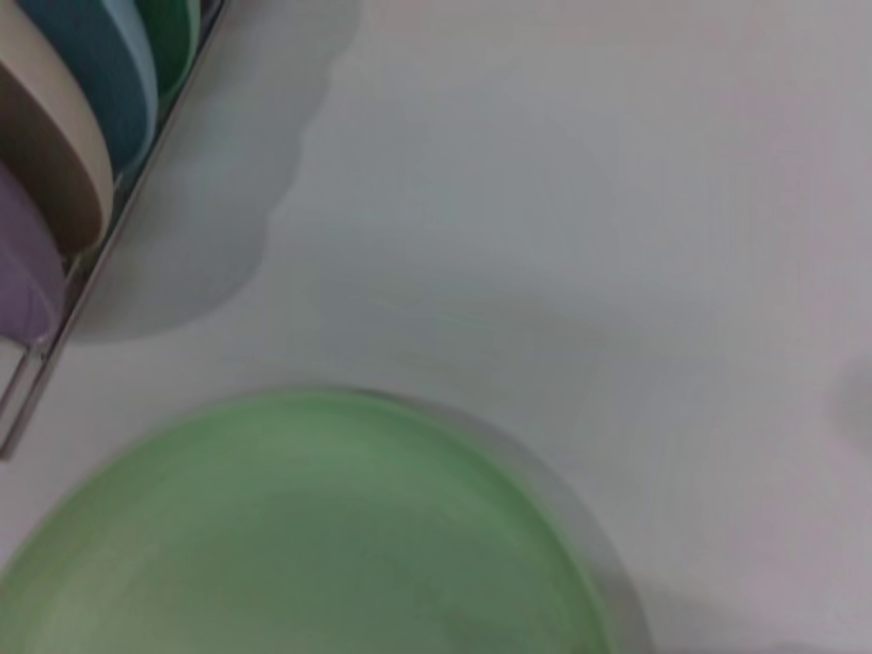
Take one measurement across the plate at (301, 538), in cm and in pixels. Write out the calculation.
Real size ≈ 16.8 cm
Edges: (42, 523), (549, 523)
Size in pixels = 549 - 42 = 507 px
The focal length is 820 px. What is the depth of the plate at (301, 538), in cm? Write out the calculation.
Distance from the camera = focal length * real size / size in pixels = 820 * 16.8 / 507 = 27.2 cm
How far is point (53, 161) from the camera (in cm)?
25.3
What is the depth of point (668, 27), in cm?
31.5
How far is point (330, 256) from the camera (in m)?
0.308
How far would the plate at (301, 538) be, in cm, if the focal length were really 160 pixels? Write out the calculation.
Distance from the camera = focal length * real size / size in pixels = 160 * 16.8 / 507 = 5.3 cm
